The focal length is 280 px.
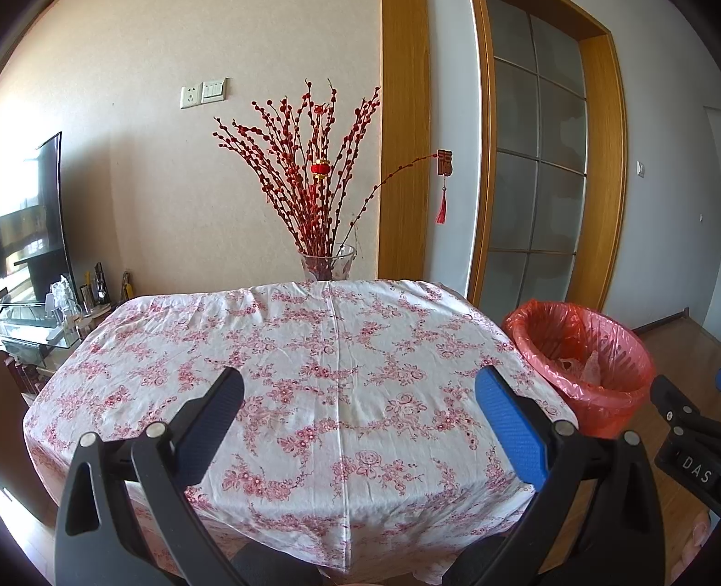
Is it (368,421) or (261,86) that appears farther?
(261,86)

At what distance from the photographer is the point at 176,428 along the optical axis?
0.209 feet

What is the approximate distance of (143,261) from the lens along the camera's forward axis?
0.845m

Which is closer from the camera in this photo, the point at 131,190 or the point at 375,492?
the point at 375,492

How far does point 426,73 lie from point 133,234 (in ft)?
3.907

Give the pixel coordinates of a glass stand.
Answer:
(32, 314)

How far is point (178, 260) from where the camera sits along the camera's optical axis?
0.870m

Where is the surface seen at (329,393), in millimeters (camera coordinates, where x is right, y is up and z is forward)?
(-32, -105, 282)

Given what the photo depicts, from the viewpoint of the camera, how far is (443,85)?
73.4cm

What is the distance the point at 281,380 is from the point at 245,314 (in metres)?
0.168

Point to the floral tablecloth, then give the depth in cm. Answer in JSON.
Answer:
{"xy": [317, 360], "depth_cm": 33.3}

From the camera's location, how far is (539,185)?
47.92 inches

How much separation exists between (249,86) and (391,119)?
0.475 meters

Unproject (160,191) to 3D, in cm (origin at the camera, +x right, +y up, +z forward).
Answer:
(-69.9, 35.4, 76.2)

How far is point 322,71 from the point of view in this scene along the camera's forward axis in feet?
2.248

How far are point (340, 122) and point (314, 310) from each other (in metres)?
0.643

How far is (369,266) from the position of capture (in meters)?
0.968

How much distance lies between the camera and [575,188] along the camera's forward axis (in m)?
1.228
